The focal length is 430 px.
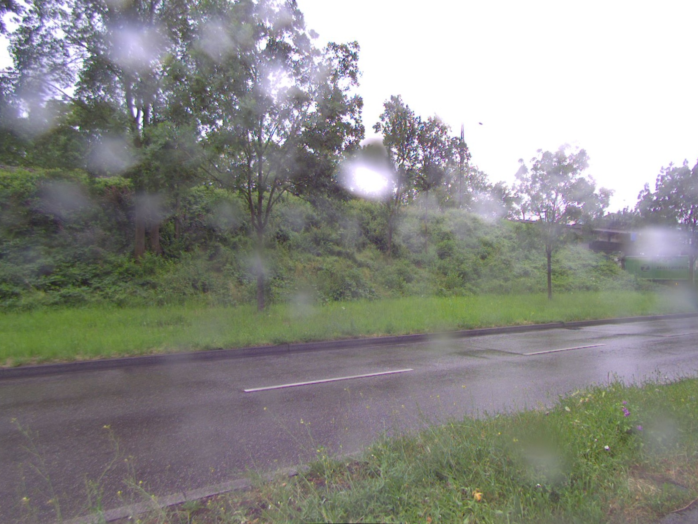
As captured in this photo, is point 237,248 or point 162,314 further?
point 237,248

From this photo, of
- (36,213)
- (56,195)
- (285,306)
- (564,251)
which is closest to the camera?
(285,306)

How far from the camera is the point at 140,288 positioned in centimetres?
1500

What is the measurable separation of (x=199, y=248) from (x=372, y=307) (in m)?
8.68

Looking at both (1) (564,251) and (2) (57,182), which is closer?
(2) (57,182)

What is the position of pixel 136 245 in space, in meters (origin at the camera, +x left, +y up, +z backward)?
(8.51, 0.65, -17.31)

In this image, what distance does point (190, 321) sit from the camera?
37.7 feet

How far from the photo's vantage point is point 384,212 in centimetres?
2371

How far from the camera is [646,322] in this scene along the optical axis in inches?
702

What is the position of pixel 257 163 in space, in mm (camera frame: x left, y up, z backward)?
(2861, 2950, -13487)

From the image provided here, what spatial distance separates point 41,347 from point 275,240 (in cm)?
1402

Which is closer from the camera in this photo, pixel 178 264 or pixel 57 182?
pixel 178 264

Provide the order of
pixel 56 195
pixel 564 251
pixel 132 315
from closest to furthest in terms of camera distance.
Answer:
pixel 132 315 < pixel 56 195 < pixel 564 251

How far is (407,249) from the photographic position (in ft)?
85.1

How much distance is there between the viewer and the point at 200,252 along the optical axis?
1854 centimetres

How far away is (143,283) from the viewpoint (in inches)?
612

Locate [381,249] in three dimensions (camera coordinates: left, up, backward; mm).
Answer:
(-1870, 681, -24541)

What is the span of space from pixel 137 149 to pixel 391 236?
16.2m

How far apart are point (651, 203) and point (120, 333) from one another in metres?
32.4

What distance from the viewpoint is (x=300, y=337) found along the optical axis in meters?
10.0

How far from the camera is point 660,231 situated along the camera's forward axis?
102 feet

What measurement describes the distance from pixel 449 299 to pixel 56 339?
1272 centimetres

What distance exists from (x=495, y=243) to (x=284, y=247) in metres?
15.1
